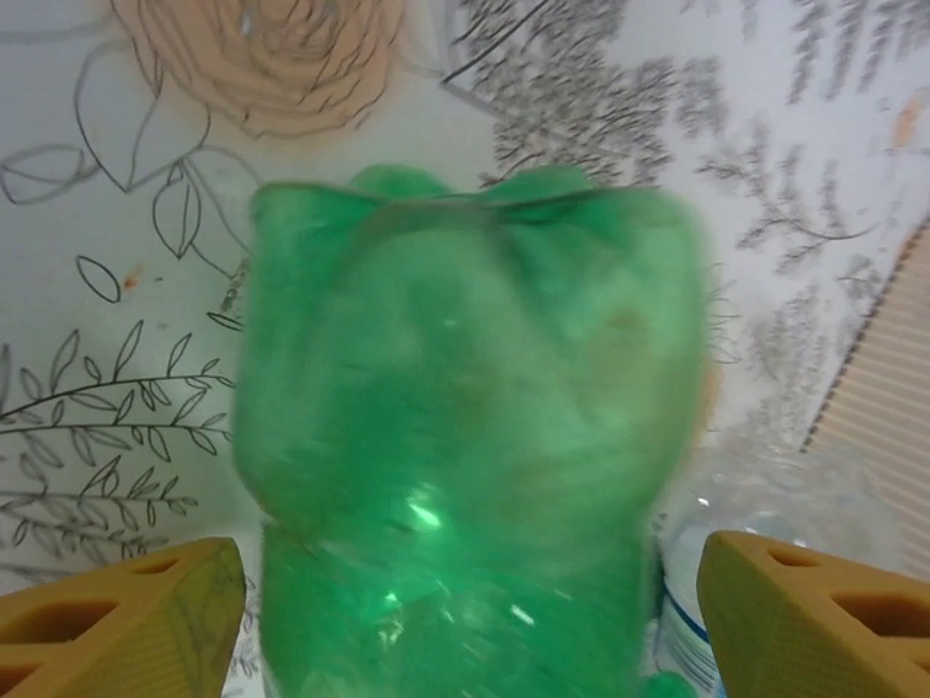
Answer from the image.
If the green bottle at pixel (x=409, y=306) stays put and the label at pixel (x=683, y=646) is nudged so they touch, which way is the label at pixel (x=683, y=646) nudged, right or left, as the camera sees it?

left

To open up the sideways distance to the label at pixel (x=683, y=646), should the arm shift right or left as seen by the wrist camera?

left

